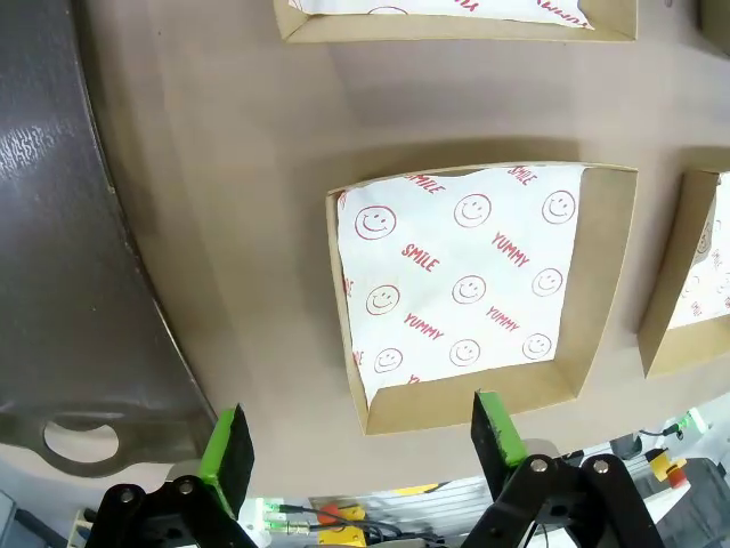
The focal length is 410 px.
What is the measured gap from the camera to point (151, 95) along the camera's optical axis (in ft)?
0.47

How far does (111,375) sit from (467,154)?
23.8 cm

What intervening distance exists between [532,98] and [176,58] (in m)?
0.15

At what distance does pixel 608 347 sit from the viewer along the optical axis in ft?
0.79

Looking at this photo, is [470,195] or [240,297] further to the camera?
[240,297]

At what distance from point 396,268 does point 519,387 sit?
0.11 meters

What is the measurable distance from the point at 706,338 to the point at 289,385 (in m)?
0.31

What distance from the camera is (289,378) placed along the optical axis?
233 mm

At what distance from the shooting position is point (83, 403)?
23.6 centimetres

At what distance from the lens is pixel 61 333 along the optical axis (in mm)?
202

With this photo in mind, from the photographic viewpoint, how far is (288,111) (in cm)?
15.3

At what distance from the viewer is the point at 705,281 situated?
216 millimetres

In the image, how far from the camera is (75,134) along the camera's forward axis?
144 millimetres

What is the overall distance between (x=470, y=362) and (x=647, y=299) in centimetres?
12.5

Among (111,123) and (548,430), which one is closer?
(111,123)

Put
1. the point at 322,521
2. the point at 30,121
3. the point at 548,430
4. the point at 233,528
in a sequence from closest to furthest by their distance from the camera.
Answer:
the point at 233,528 < the point at 30,121 < the point at 548,430 < the point at 322,521

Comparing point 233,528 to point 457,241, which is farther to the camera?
point 457,241

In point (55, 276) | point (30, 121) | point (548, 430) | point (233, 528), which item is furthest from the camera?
point (548, 430)

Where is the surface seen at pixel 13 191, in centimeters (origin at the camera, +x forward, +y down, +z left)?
(15.2, -4.5, 17.9)

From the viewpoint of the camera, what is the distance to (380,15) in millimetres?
133

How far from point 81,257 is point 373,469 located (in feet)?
0.81

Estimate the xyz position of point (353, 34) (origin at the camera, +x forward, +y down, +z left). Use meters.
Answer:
(0.127, -0.086, 0.004)

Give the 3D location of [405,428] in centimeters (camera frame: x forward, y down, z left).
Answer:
(21.9, 8.3, -2.3)
